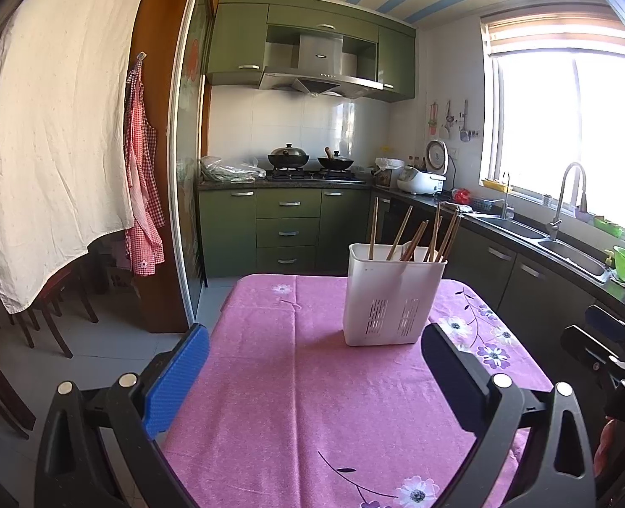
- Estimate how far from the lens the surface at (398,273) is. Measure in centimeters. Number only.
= 34.6
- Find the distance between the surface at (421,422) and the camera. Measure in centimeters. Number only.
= 25.9
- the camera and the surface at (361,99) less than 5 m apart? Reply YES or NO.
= YES
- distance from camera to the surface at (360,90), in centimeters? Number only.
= 182.1
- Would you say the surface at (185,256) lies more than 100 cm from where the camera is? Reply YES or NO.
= YES
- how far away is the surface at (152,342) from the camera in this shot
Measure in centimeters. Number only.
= 125.5
